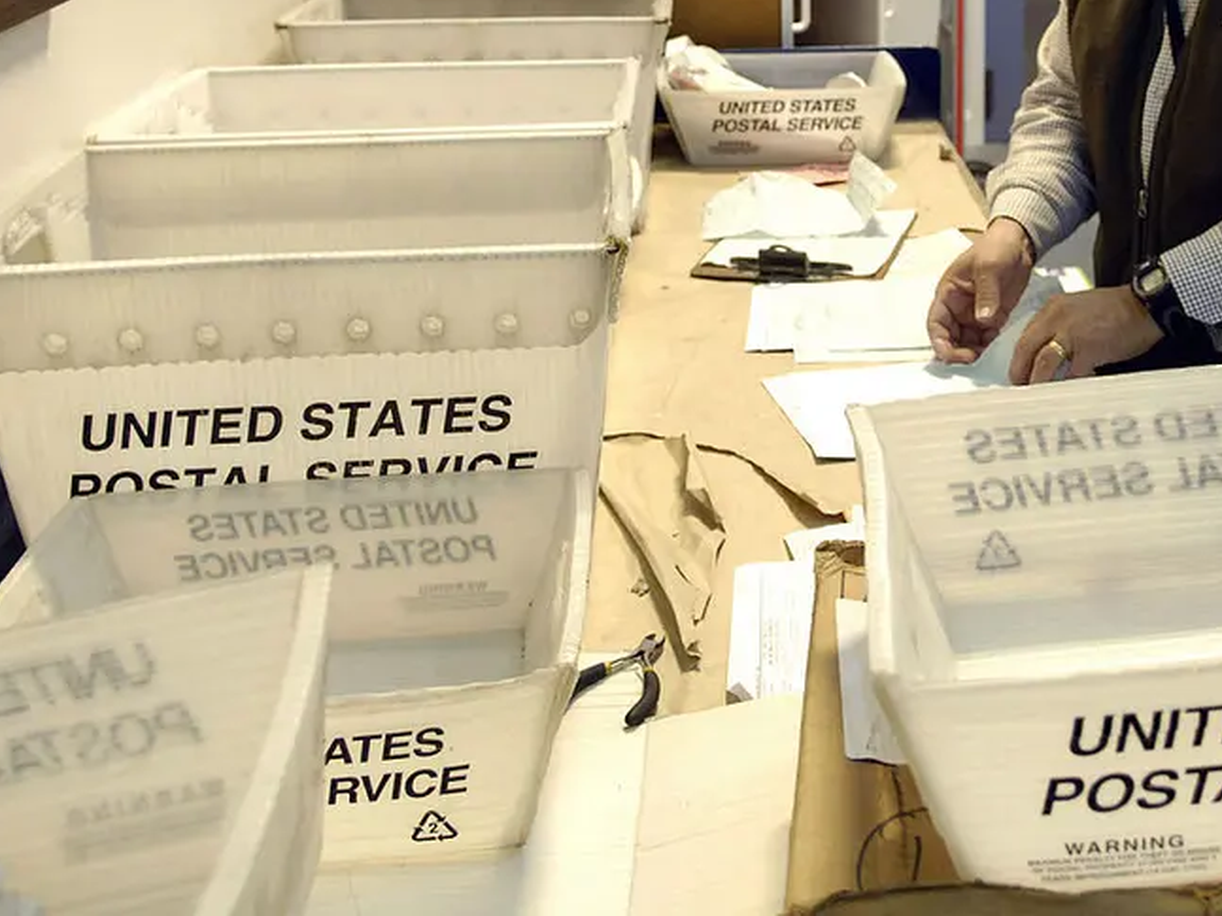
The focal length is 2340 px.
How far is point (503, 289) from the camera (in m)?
1.654
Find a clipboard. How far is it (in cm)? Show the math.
Position in the image: (814, 250)
Opposite edges: (692, 269), (911, 231)
Apparent size = √((911 − 692)² + (269 − 231)²) = 222 px
True size ≈ 24.2 cm
Distance from the camera = focal length × true size / apparent size = 2340 × 24.2 / 222 = 255.1 cm
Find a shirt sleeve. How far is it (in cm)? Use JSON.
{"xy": [1049, 131], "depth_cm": 220.7}
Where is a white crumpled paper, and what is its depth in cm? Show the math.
Position in the image: (797, 204)
Opposite edges: (705, 218), (892, 193)
Apparent size = √((892 − 705)² + (218 − 193)²) = 189 px
True size ≈ 21.5 cm
Distance from the camera = focal length × true size / apparent size = 2340 × 21.5 / 189 = 266.2 cm
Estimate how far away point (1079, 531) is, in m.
1.586
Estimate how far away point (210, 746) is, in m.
1.337
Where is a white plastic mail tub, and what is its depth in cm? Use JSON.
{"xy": [267, 357], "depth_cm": 164.8}
